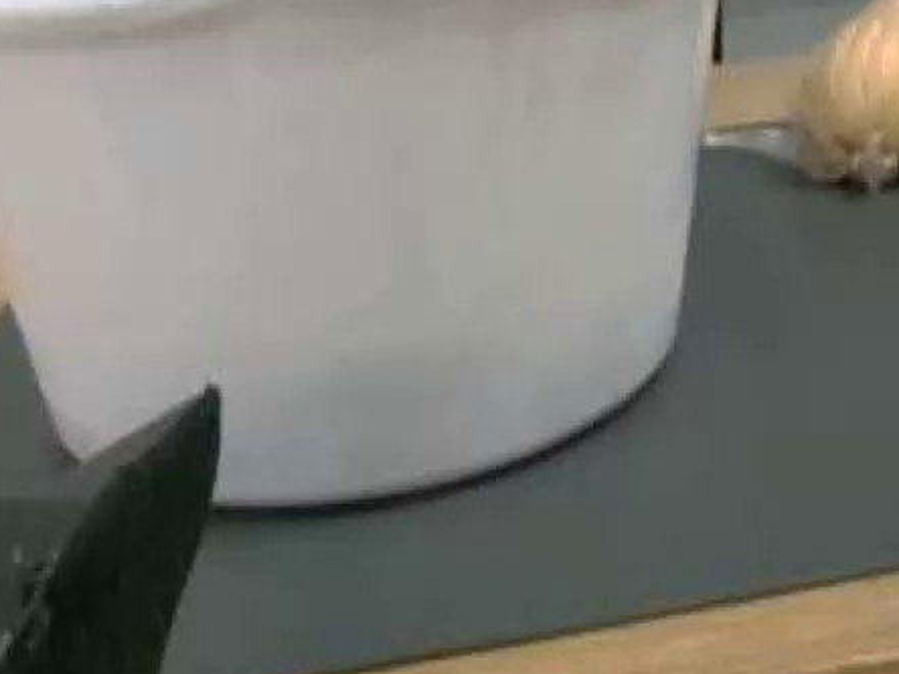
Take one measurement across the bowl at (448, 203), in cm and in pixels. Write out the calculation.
Real size ≈ 17.2 cm
Edges: (0, 263), (695, 171)
Size in pixels = √((695 - 0)² + (263 - 171)²) = 701 px
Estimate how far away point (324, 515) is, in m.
0.239
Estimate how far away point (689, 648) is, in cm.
19.4
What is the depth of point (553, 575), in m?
0.214
